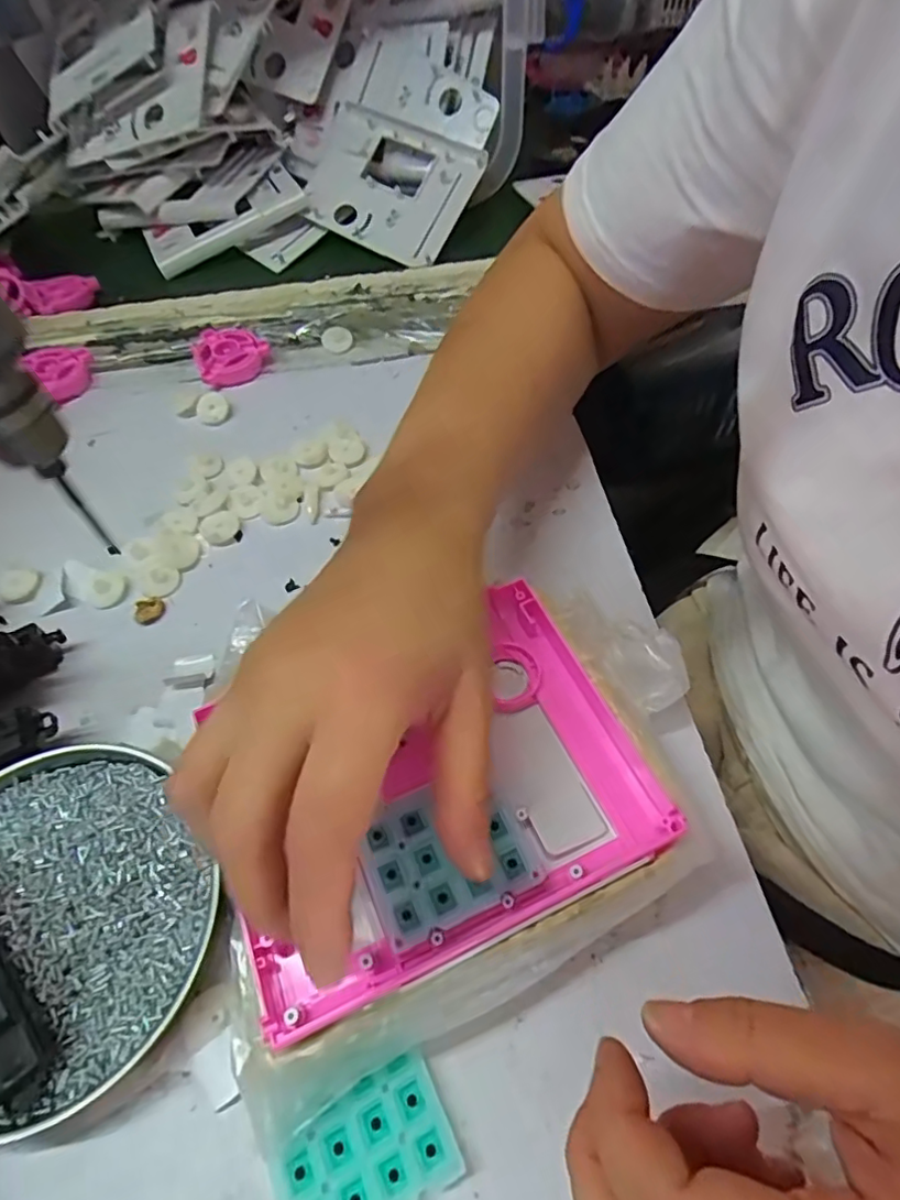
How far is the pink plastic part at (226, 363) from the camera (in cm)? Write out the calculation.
Opposite edges: (193, 358), (270, 358)
Physical size: about 5.9 cm
Size in the image = 270 - 193 = 77 px
Focal length: about 630 px
Distance = focal length * physical size / size in the image = 630 * 5.9 / 77 = 48.3 cm
